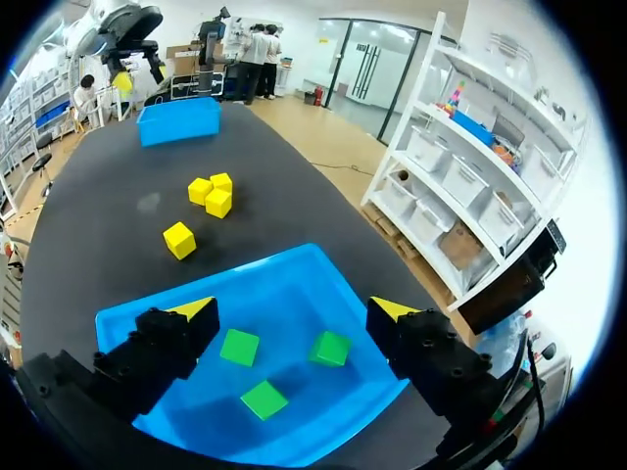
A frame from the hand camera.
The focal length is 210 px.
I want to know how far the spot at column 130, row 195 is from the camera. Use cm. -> 28.1 cm
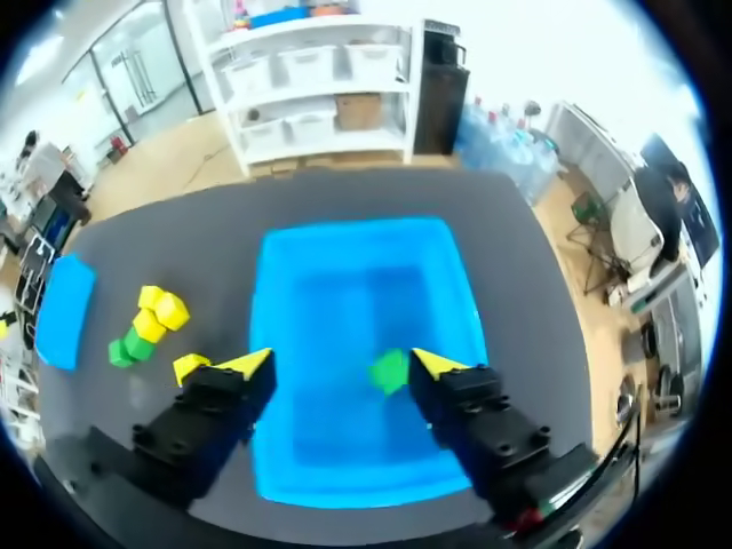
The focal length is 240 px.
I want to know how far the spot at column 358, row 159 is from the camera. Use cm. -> 149.2 cm
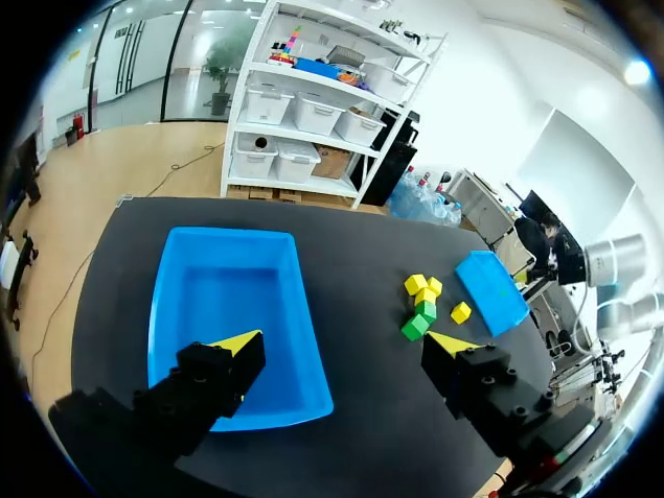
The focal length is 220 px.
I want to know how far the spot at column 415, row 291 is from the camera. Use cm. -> 39.3 cm
